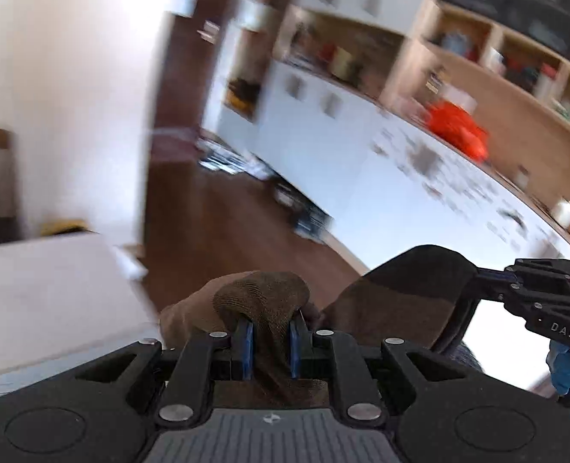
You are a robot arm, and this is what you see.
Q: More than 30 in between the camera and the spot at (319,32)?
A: Yes.
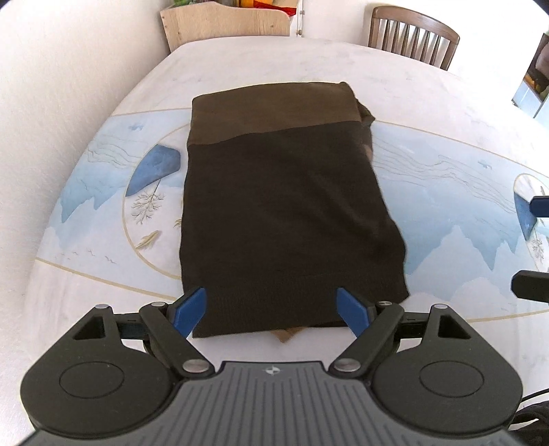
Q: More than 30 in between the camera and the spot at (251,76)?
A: No.
